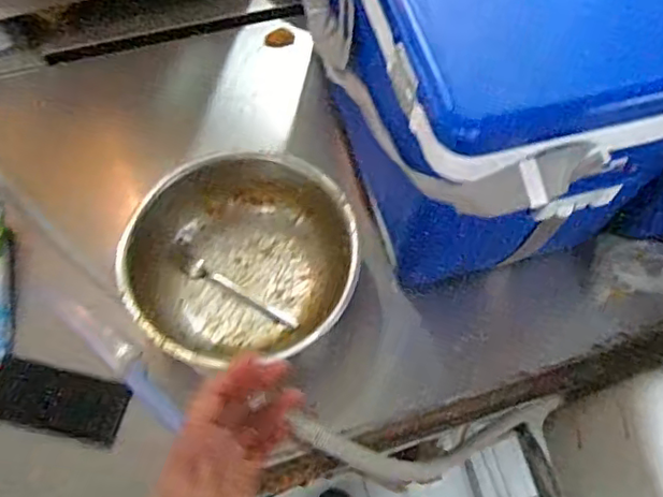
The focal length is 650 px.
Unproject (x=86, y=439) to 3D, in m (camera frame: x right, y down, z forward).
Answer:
(-0.290, 0.227, 0.787)

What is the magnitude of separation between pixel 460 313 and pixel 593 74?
1.240ft

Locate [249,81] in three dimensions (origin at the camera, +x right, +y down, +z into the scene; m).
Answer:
(-0.125, -0.256, 0.991)

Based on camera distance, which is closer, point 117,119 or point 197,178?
point 197,178

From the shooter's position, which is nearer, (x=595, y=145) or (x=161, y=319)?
(x=595, y=145)

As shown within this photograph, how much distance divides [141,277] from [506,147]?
49.2cm

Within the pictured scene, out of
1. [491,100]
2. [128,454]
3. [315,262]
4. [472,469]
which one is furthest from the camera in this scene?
[472,469]

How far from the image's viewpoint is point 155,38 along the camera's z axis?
103.8 cm

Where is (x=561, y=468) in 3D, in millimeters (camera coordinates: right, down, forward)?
(377, 360, 1065)

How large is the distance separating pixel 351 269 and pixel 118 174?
0.53 meters

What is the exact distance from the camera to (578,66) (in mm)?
562

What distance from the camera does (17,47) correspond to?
3.099 ft

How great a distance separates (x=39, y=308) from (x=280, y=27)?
54.7 centimetres

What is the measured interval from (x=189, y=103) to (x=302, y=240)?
37.3cm

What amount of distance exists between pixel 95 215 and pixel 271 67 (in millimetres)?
389

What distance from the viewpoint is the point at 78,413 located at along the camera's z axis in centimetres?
79.5

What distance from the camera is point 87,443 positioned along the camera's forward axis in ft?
2.58

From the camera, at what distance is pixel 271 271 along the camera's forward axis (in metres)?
0.87

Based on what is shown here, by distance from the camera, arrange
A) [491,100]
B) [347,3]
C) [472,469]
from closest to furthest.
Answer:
[491,100] < [347,3] < [472,469]

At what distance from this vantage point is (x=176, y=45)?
1053 millimetres

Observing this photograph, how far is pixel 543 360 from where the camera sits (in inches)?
35.09

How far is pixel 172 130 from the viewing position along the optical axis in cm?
110.1
